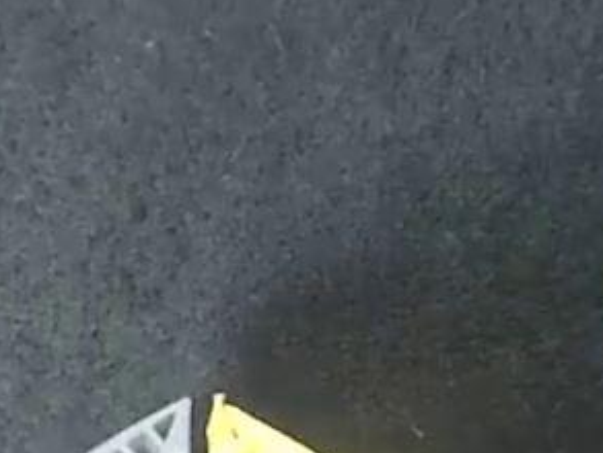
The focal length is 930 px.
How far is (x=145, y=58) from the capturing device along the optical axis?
4.87 inches

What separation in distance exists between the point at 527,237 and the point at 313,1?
4.2 centimetres

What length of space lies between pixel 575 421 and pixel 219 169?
0.06 meters

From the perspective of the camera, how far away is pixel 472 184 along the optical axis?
0.412 ft

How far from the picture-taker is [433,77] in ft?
0.41

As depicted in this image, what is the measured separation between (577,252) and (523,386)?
2.0 cm

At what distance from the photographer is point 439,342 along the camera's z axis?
129mm

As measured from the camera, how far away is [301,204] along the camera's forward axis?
126mm

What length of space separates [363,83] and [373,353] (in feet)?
0.12

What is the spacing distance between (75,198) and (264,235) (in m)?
0.03

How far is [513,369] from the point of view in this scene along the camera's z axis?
0.426 ft

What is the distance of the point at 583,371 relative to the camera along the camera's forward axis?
0.13 m

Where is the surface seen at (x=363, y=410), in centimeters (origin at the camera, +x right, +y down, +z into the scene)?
(0.9, 2.6, 13.1)

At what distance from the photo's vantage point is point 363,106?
12.4cm

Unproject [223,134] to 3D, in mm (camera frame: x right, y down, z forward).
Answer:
(-10, -12, 125)

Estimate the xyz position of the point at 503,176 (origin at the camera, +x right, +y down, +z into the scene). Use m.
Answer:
(0.026, -0.007, 0.125)

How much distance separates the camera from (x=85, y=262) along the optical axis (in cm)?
12.8

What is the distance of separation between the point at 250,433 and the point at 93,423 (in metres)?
0.03
